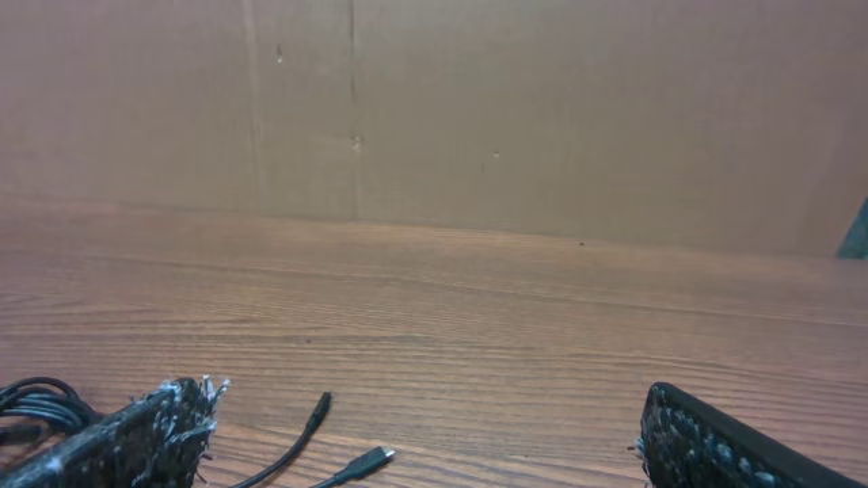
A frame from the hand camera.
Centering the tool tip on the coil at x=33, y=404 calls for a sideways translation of 26.7cm to the left.
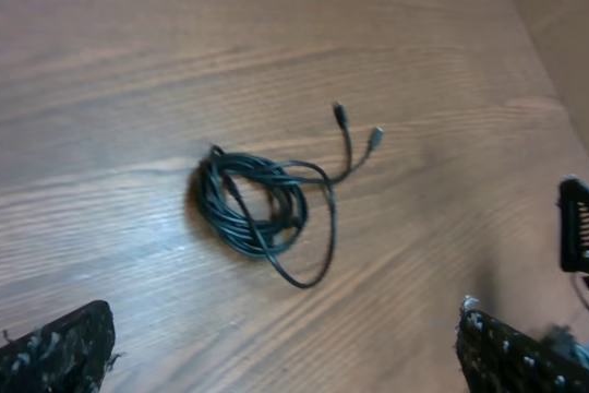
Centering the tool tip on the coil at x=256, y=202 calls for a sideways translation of 3.4cm to the left.
